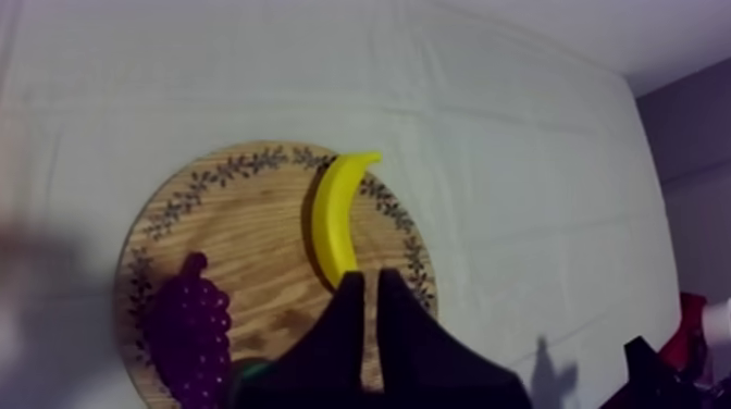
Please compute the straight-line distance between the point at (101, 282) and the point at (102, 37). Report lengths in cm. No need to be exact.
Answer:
25
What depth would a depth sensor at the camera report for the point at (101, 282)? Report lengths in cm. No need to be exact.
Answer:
31
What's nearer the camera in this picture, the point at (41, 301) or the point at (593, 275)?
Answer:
point at (41, 301)
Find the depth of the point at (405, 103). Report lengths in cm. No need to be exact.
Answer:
52
